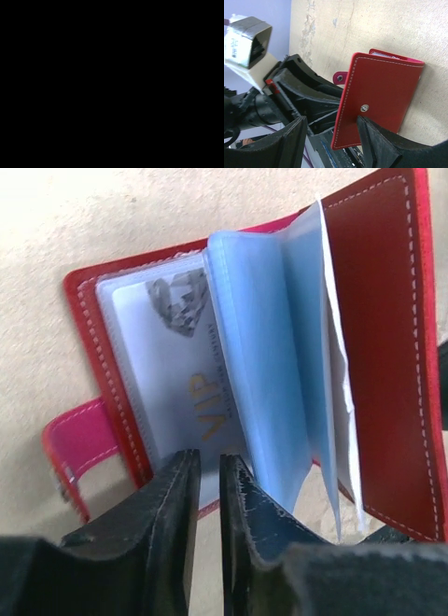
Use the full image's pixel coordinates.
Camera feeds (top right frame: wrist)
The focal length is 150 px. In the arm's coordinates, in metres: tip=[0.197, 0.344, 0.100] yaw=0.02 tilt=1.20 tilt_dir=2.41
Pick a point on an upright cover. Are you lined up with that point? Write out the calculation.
Upright cover: at (381, 93)
Going straight down, the gripper lands at: (393, 103)
Error right in the picture ≈ 0.025 m, ignoring height (the point only appears left of the landing spot because of the viewpoint)
Error up in the picture ≈ 0.020 m
Picture right, in the arm's axes = (cos(yaw), sin(yaw)) = (cos(0.02), sin(0.02)) = (1.000, 0.020)
Picture up, in the arm's axes = (-sin(yaw), cos(yaw)) = (-0.020, 1.000)
Move = error right * picture right + error up * picture up = 0.025 * (1.000, 0.020) + 0.020 * (-0.020, 1.000) = (0.025, 0.021) m
Target = tip + move = (0.197, 0.344) + (0.025, 0.021) = (0.222, 0.365) m
Length of the move = sqrt(0.025^2 + 0.021^2) = 0.033 m
Lined up (within 0.02 m)? 0.033 >= 0.02, so no
